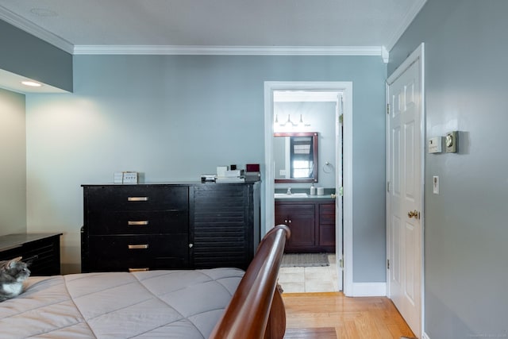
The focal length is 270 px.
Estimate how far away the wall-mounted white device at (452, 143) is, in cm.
152.5
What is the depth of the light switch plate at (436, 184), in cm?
175.7
